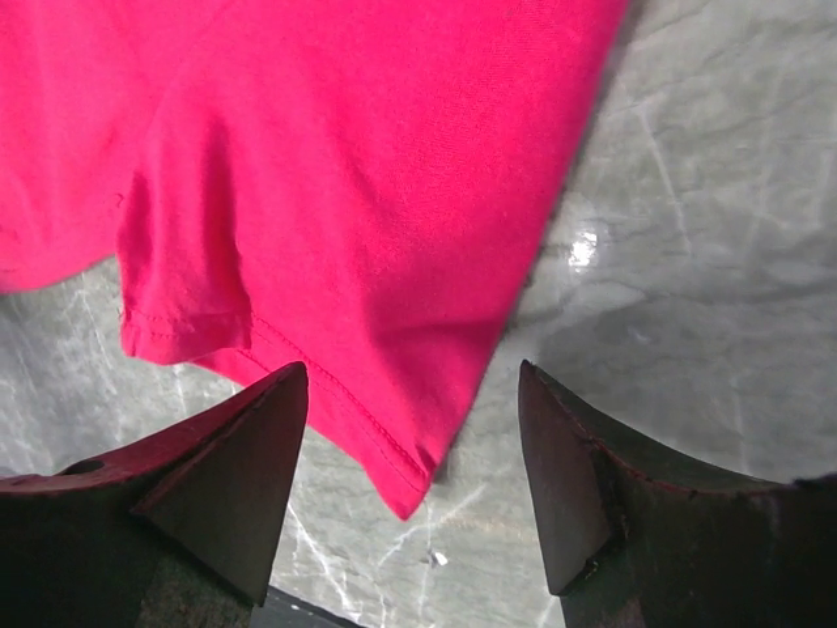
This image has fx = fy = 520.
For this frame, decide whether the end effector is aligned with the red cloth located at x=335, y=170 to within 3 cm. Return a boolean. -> false
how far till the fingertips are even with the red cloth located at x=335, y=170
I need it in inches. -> approximately 1.9 in
